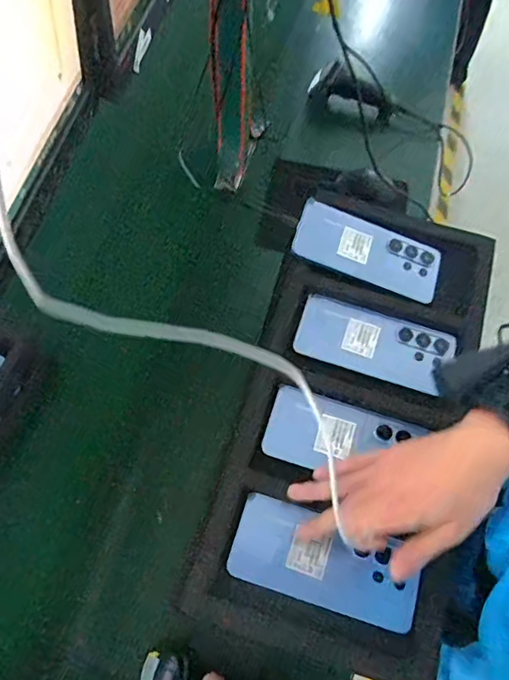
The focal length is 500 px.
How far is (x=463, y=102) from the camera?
2.08m

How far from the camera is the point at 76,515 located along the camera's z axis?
25.22 inches

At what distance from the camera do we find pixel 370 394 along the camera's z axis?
52.1 centimetres

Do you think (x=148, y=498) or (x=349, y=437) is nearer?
(x=349, y=437)

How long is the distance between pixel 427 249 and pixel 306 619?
41.5 centimetres

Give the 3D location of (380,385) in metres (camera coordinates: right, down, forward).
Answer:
(0.133, 0.053, 0.525)

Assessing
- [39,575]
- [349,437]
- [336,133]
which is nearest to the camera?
[349,437]

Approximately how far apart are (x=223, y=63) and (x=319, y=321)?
1.635 ft

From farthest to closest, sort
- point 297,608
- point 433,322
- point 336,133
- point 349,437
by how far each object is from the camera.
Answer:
point 336,133, point 433,322, point 349,437, point 297,608

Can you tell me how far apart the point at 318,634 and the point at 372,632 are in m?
0.05

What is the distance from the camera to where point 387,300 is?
566mm

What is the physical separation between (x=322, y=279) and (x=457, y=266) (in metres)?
0.16

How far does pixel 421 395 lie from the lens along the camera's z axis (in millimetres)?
518

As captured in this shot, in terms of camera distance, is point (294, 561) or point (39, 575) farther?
point (39, 575)

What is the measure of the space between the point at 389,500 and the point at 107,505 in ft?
1.36

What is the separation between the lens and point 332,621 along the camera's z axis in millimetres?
419

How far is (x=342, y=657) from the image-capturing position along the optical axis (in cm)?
40.5

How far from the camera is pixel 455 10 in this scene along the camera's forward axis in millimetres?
1518

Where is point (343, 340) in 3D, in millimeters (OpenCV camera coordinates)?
(96, 5, 543)

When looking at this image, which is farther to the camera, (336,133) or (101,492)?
(336,133)

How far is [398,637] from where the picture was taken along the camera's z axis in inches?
16.06

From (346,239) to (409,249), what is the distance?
7.4cm

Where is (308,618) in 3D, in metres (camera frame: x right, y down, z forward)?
(0.047, 0.248, 0.421)
